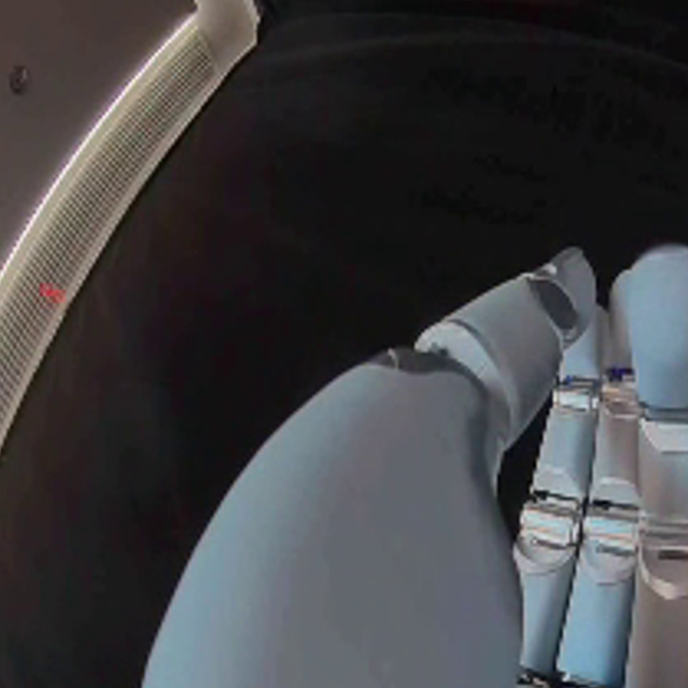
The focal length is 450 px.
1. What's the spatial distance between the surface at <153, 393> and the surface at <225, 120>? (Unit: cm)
I'd say 69.2 centimetres.
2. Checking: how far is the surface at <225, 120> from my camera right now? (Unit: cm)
126.3 centimetres.
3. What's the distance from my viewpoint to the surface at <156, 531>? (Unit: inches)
Approximately 30.1 inches.
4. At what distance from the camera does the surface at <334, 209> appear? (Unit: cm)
Close to 88.6 centimetres.
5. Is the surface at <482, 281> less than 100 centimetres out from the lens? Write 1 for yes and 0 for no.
1
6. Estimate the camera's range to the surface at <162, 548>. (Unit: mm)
Roughly 743 millimetres from the viewpoint.
